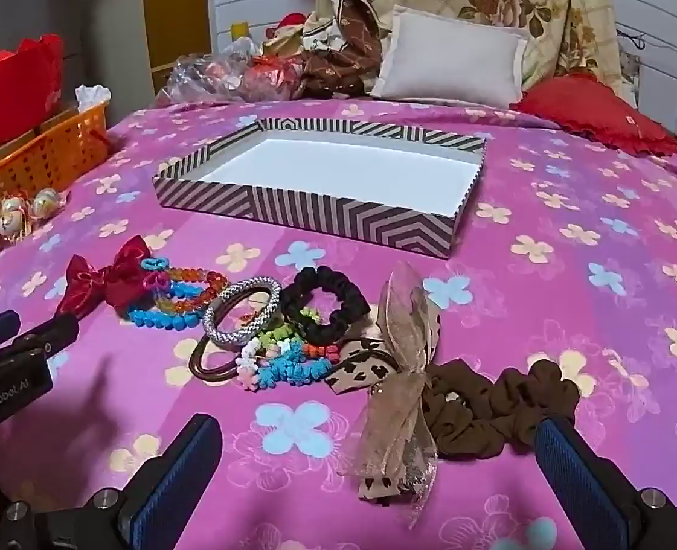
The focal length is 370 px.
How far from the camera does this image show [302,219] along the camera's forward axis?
1.032 ft

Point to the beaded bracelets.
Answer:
(177,297)

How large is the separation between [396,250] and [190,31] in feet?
4.772

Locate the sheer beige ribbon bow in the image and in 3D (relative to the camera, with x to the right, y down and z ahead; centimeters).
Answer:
(406, 385), at (2.9, 4.7, 15.1)

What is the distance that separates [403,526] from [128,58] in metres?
1.894

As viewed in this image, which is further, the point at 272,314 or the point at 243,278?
the point at 243,278

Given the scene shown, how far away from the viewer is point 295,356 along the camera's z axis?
0.664 feet

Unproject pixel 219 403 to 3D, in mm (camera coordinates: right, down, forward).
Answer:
(-66, 68, 187)

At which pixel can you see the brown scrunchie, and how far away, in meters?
(497,409), 0.154 meters

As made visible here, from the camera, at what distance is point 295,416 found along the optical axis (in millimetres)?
179

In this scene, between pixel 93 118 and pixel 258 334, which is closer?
pixel 258 334

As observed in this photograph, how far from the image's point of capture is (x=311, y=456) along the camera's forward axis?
160mm

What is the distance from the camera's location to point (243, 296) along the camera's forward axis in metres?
0.255

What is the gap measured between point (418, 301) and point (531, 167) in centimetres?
37.0

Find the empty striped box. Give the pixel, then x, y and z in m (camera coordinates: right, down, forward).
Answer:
[310,201], at (-0.023, -0.060, 0.298)

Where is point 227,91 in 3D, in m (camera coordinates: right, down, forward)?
(-0.324, -0.528, 0.942)

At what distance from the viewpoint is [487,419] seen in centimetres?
15.4

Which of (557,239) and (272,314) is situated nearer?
(272,314)

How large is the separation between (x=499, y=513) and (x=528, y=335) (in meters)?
0.118

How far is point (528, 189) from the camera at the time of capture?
384 mm

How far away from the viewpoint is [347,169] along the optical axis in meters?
0.421
